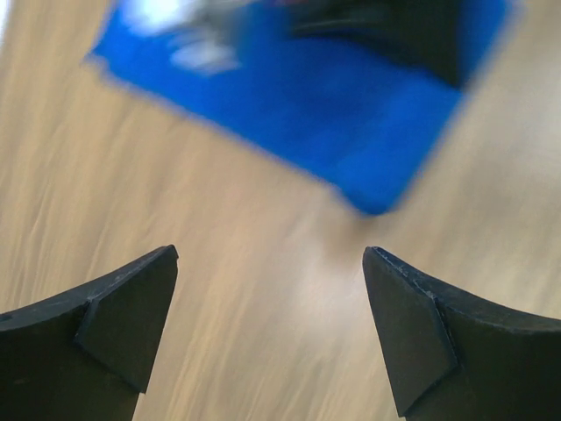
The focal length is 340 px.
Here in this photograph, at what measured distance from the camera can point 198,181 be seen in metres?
0.327

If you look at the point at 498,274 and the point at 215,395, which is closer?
the point at 498,274

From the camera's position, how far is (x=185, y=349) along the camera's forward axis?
1.095 ft

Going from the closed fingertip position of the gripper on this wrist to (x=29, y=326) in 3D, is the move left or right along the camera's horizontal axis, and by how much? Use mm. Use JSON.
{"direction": "left", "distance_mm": 44}

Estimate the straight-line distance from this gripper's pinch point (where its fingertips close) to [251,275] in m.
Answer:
0.164

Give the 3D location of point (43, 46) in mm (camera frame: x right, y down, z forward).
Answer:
(-285, -200, 404)

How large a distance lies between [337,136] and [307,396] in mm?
217

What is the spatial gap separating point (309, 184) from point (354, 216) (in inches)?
1.79

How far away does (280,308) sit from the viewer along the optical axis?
297mm

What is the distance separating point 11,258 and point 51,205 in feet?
0.321

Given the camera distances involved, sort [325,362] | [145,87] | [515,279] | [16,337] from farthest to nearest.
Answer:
[145,87], [325,362], [515,279], [16,337]

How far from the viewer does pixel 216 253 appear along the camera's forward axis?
12.59 inches

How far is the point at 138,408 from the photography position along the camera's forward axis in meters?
0.355

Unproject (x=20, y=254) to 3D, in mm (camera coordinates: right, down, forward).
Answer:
(-326, 49, 422)

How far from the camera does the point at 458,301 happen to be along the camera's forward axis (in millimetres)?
85

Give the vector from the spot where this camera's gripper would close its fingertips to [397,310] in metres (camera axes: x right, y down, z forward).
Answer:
(0.042, 0.014, -0.040)

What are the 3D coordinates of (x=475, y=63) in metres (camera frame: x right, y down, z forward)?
(0.129, -0.102, 0.228)

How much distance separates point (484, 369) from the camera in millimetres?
63

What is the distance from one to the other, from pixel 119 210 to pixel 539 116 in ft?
1.234

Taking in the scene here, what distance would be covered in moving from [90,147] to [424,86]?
342 mm

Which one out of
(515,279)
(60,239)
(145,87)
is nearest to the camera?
(515,279)

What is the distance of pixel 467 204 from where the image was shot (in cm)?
24.4

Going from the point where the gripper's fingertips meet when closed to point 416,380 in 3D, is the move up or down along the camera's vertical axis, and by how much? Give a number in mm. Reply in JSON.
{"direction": "down", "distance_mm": 29}

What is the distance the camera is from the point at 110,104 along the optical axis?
14.41 inches

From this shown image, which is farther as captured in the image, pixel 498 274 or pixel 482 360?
pixel 498 274

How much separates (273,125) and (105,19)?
0.244m

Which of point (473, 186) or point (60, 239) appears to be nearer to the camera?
point (473, 186)
